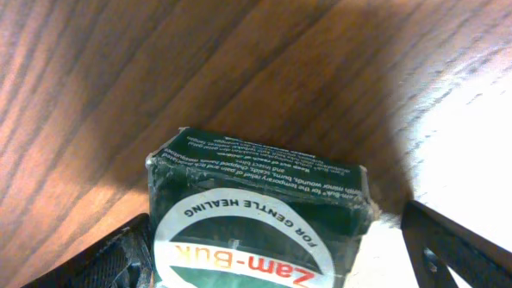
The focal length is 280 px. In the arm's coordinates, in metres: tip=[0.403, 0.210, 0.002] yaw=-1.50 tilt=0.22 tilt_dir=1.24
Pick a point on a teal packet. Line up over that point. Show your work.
Teal packet: pixel (261, 210)
Where the gripper would land: (272, 234)
Error right in the image ≈ 0.000 m
Error up in the image ≈ 0.019 m
Image right, in the arm's axes = (cos(yaw), sin(yaw)) = (cos(-1.50), sin(-1.50)) = (0.071, -0.997)
Image up, in the arm's axes = (-sin(yaw), cos(yaw)) = (0.997, 0.071)
Move = error right × image right + error up × image up = 0.000 × (0.071, -0.997) + 0.019 × (0.997, 0.071) = (0.019, 0.001) m
New position = tip + move = (0.403, 0.210) + (0.019, 0.001) = (0.422, 0.211) m
Length of the move = √(0.019² + 0.001²) = 0.019 m
Lined up before moving (within 0.02 m)? 0.019 < 0.02, so yes
